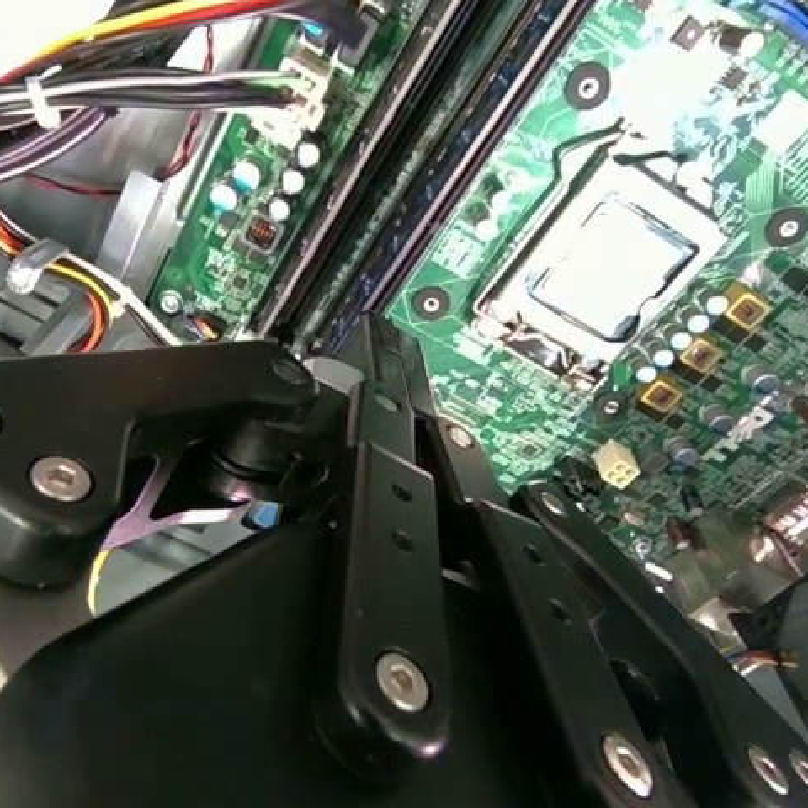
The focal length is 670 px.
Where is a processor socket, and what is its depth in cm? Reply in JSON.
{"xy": [618, 239], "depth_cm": 19.4}
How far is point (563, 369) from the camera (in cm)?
22.2
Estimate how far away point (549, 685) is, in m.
0.072
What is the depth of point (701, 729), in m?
0.085
